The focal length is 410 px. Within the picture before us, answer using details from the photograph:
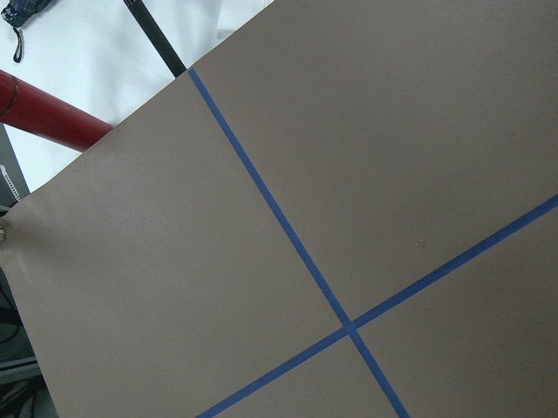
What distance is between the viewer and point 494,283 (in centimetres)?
41.3

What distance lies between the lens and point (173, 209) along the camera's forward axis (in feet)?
1.75

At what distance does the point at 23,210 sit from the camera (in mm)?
609

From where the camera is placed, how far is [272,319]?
475 millimetres

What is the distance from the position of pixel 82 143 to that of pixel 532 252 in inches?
24.35

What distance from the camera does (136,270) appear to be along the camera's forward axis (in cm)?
53.7

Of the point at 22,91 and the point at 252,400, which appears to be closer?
the point at 252,400

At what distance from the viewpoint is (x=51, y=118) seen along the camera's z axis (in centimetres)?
57.2

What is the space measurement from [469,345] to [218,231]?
309mm

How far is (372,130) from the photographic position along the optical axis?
47.3 cm

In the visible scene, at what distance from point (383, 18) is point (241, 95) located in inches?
7.78

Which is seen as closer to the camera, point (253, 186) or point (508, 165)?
point (508, 165)

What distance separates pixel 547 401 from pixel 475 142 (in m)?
0.27

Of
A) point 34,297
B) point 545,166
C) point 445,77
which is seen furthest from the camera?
point 34,297

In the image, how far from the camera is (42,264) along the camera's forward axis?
58.4 cm

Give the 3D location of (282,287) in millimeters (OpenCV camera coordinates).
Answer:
(3, 90, 477)

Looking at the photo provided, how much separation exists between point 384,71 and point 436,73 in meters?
0.06

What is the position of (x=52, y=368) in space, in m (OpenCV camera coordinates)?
(-0.310, 0.216, 0.553)

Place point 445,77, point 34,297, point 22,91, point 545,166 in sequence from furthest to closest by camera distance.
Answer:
point 34,297
point 22,91
point 445,77
point 545,166

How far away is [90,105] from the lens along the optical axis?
722 millimetres

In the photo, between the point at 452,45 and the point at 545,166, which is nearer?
the point at 545,166

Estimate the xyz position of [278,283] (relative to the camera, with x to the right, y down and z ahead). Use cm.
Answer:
(-0.1, 8.5, 47.9)

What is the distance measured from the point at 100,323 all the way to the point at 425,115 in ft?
1.59
